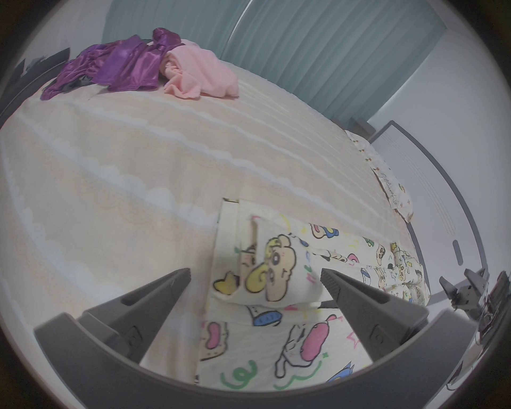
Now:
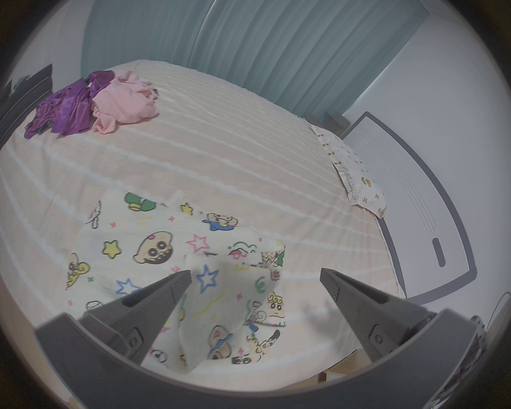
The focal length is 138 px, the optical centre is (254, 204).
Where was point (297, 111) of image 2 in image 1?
[325, 115]
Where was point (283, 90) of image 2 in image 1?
[314, 93]
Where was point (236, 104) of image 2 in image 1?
[290, 103]
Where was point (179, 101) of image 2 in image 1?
[247, 89]
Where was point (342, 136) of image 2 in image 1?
[369, 143]
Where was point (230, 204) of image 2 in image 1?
[347, 203]
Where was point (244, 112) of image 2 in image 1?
[301, 112]
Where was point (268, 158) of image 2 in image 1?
[342, 160]
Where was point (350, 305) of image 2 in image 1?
on the gripper
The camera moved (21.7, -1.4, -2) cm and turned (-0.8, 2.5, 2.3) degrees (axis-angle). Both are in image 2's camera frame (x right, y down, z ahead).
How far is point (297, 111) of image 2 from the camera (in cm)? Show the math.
Same point in image 1: (325, 115)
Lens distortion: too large to triangulate
Depth by eye ≈ 131.1 cm
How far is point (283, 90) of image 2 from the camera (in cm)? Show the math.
Same point in image 1: (314, 93)
Lens distortion: too large to triangulate
Depth by eye ≈ 110.1 cm
